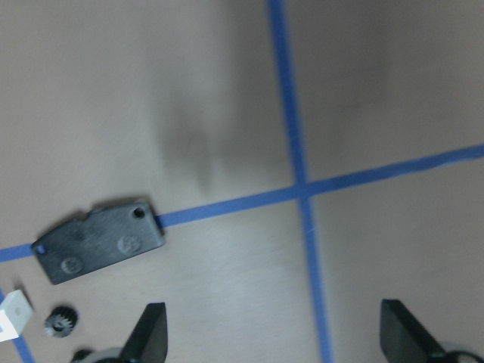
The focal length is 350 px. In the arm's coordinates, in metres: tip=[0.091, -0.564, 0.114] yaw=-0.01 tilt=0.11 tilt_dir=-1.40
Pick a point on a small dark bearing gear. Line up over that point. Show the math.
Small dark bearing gear: pixel (59, 324)
Going straight down, the gripper lands at: (258, 229)
Offset right in the picture ≈ -0.156 m
Offset up in the picture ≈ -0.073 m
Picture right, in the arm's axes = (cos(yaw), sin(yaw)) = (cos(-0.01), sin(-0.01)) = (1.000, -0.010)
Picture up, in the arm's axes = (-sin(yaw), cos(yaw)) = (0.010, 1.000)
Move = offset right × picture right + offset up × picture up = -0.156 × (1.000, -0.010) + (-0.073) × (0.010, 1.000) = (-0.157, -0.071) m
Goal = tip + move = (0.091, -0.564) + (-0.157, -0.071) = (-0.066, -0.635) m
Length of the move = √((-0.157)² + (-0.071)²) = 0.172 m
Lined up before the move (within 0.02 m)? 0.172 ≥ 0.02, so no
